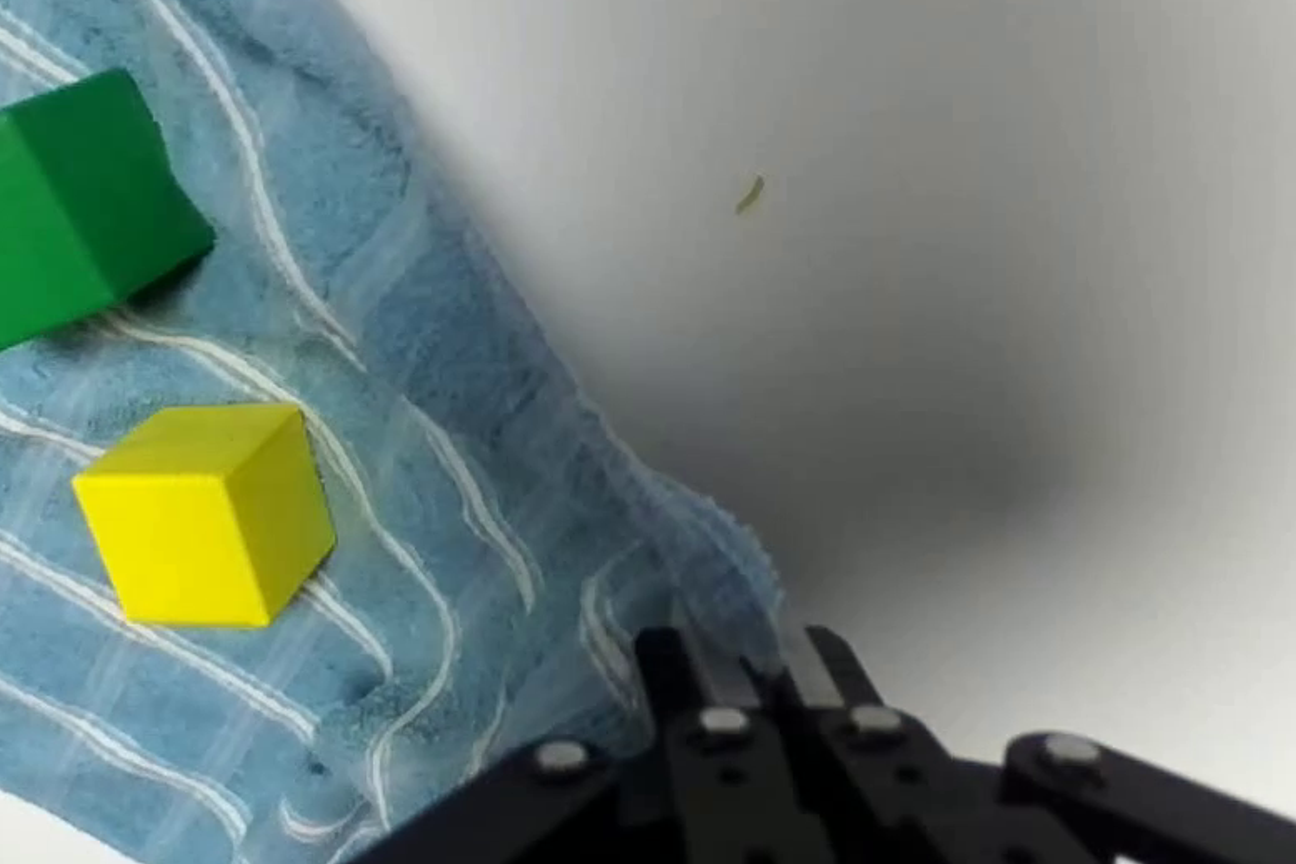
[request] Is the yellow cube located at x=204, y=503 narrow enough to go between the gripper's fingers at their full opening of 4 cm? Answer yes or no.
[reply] No.
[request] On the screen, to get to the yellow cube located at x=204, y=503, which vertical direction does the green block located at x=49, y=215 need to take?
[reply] down
